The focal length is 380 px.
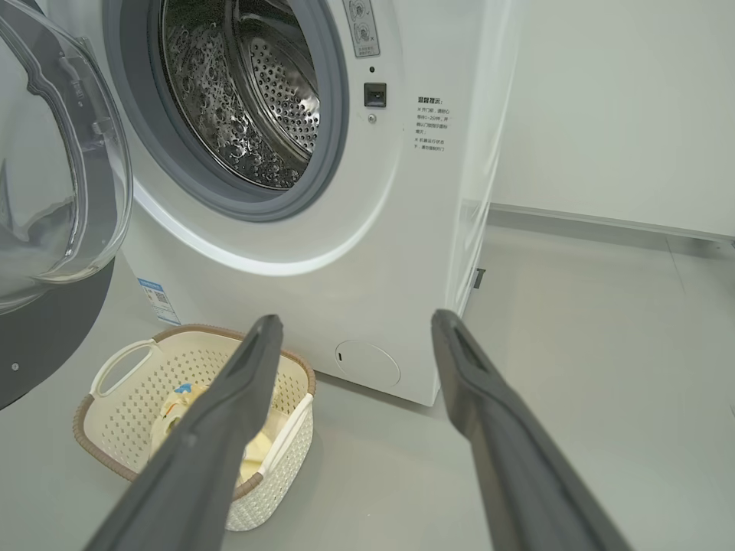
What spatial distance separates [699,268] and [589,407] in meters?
0.559

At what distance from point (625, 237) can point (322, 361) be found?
2.866 feet

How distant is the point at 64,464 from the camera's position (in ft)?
1.790

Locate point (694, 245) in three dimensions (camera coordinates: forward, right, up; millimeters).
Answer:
(970, 828, 77)

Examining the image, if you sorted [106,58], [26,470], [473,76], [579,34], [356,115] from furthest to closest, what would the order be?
[579,34] > [26,470] > [106,58] > [356,115] > [473,76]

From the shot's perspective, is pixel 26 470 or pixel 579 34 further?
pixel 579 34

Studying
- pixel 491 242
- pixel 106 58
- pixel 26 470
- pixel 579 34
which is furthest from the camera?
pixel 491 242

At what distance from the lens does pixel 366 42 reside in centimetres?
33.0

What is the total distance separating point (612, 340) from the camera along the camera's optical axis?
0.716m

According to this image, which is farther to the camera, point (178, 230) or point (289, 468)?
point (178, 230)

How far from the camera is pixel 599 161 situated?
0.867m

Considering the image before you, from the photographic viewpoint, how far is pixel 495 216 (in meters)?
1.103

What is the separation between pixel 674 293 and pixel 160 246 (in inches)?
40.03

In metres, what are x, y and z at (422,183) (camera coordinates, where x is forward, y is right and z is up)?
(0.370, 0.052, 0.089)

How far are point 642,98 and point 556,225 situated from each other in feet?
1.199

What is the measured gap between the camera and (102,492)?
1.678ft

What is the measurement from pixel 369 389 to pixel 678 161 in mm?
813

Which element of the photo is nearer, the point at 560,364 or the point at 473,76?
the point at 473,76

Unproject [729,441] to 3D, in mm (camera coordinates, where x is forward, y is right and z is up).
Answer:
(549, 528, -242)

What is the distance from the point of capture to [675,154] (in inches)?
31.96

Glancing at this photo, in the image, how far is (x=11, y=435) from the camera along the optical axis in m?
0.584

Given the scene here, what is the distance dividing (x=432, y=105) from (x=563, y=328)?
1.909 feet

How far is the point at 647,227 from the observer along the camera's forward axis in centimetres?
91.8
